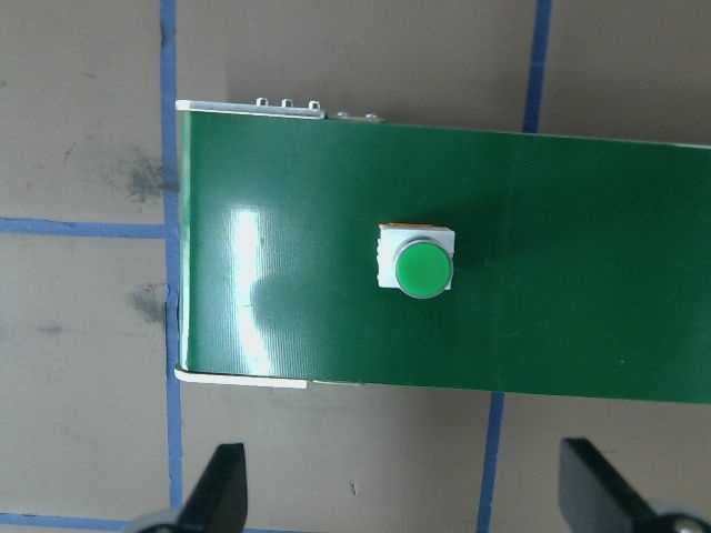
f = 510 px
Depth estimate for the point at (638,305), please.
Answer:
29.4 cm
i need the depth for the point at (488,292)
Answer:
29.4 cm
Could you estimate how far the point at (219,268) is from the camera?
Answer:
29.3 cm
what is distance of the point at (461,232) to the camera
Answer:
28.8 cm
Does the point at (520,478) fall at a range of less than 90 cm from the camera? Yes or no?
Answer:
Yes
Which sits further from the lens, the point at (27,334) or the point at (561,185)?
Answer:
The point at (27,334)
